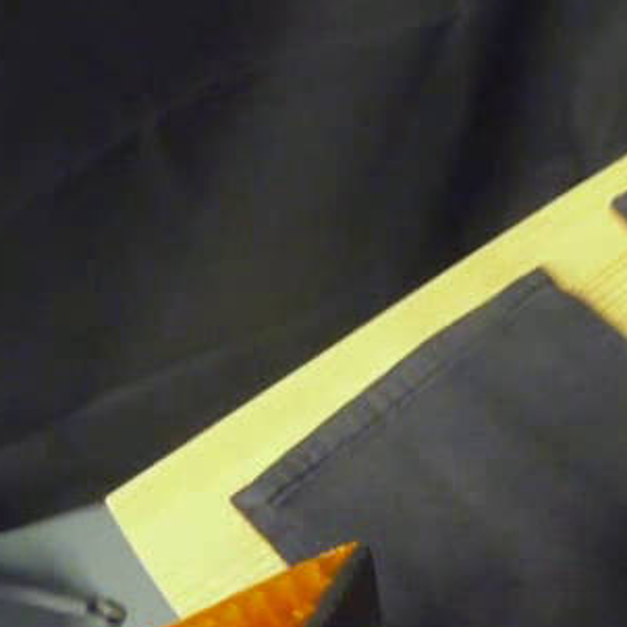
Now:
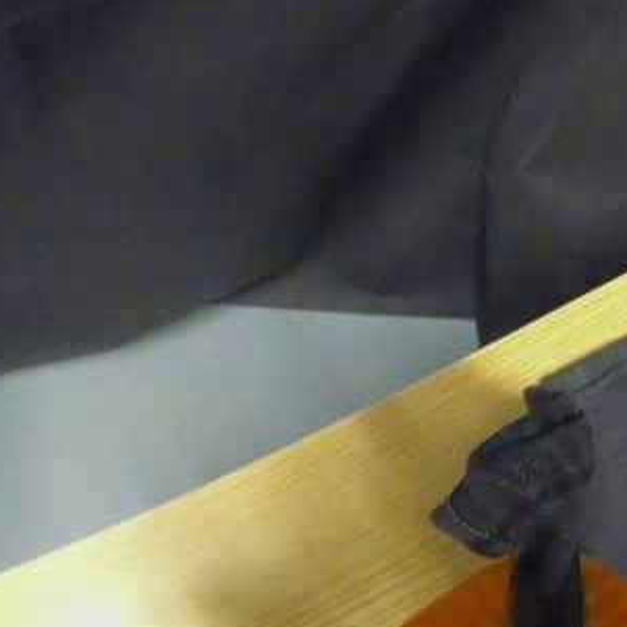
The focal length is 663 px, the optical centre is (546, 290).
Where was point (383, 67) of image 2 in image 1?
[458, 89]
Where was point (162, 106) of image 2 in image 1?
[294, 159]
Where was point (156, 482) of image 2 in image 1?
hidden
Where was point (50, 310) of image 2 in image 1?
[240, 379]
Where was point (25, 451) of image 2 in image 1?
hidden
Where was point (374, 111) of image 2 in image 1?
[466, 129]
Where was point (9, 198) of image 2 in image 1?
[182, 266]
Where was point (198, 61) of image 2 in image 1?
[311, 114]
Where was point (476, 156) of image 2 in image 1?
[567, 153]
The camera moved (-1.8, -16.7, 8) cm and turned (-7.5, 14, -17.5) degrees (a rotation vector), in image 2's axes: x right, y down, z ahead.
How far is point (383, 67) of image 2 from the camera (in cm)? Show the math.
In image 1: (458, 89)
Lens distortion: too large to triangulate
Estimated depth ≈ 59.3 cm
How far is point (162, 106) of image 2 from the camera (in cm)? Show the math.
In image 1: (294, 159)
Lens distortion: too large to triangulate
Estimated depth ≈ 50.6 cm
